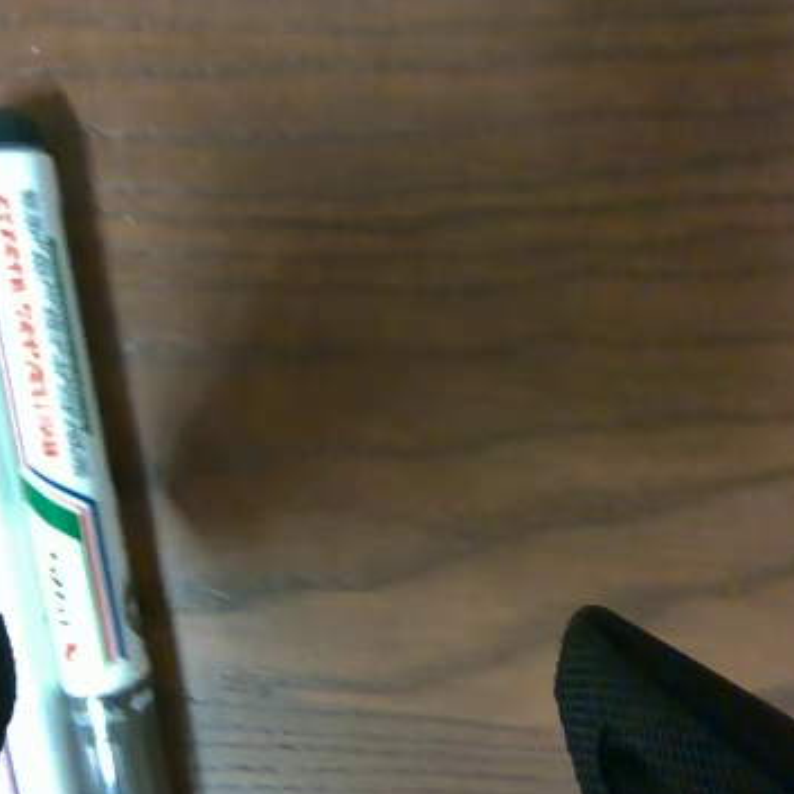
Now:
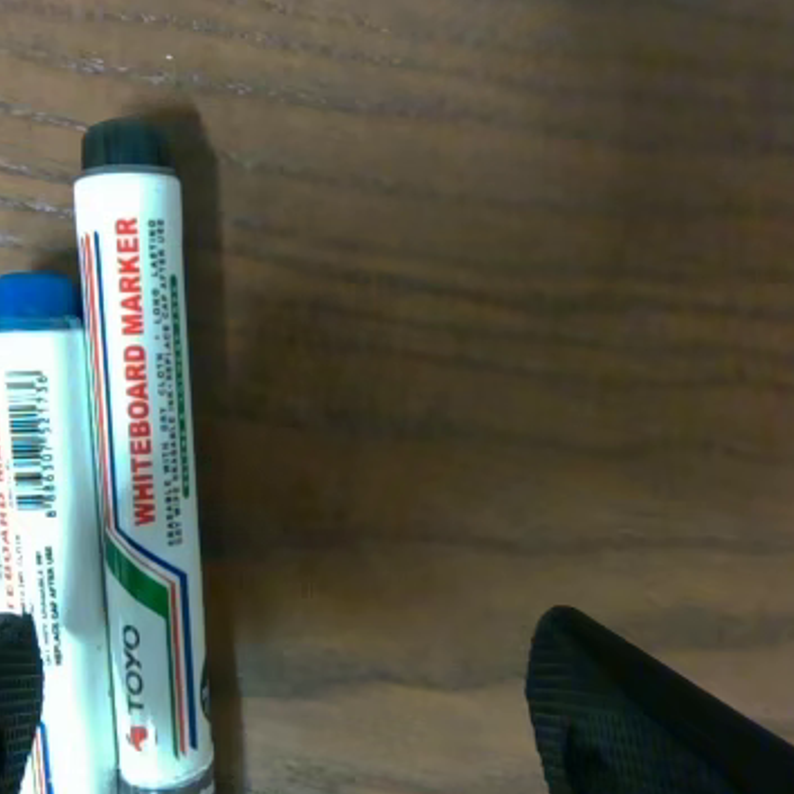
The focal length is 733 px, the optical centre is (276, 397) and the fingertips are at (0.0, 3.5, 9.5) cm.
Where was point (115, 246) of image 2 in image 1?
out of view
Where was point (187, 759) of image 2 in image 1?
[118, 668]
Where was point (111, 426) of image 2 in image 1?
[10, 375]
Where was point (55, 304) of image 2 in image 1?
out of view
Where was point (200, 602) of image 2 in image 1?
[115, 525]
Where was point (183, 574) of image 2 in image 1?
[93, 502]
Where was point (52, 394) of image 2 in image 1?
out of view
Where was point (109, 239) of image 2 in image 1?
out of view
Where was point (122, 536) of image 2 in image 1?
[33, 472]
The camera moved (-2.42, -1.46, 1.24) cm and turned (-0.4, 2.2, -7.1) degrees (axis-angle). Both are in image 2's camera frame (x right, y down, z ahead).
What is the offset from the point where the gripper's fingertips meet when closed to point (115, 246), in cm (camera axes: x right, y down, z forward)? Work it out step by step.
Match in image 1: out of view, so can't triangulate
Estimated depth ≈ 10.7 cm
Right of the camera = (x − centre x) × depth / focal length = (115 − 276) × 10.7 / 733 = -2.4 cm
Down from the camera = (y − centre y) × depth / focal length = (246 − 397) × 10.7 / 733 = -2.2 cm
Offset = (right, down, depth) − fingertips = (-2.4, -2.2, 10.7) − (0.0, 3.5, 9.5) = (-2.4, -5.7, 1.2) cm
Between the fingers? no
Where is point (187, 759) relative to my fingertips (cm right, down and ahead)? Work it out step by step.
Match in image 1: (118, 668)
Lens distortion: small
Corrected for the turn = (118, 668) rotated by (0.4, -2.2, 7.1) degrees = (56, 641)
Disparity in x = 56 − 187 = -131 px
Pixels from centre = 56 − 276 = -220 px
Depth = (focal length × move right − pixels from centre × move ahead) / disparity = (733 × (-2.42) − (-220) × 1.24) / (-131) = (-1773.86 − (-272.8)) / (-131) = -1501.06 / (-131) = 11.5 cm
Right of the camera = (x − centre x) × depth / focal length = (187 − 276) × 11.5 / 733 = -1.4 cm
Down from the camera = (y − centre y) × depth / focal length = (759 − 397) × 11.5 / 733 = 5.7 cm
Offset = (right, down, depth) − fingertips = (-1.4, 5.7, 11.5) − (0.0, 3.5, 9.5) = (-1.4, 2.2, 2.0) cm
Between the fingers? no
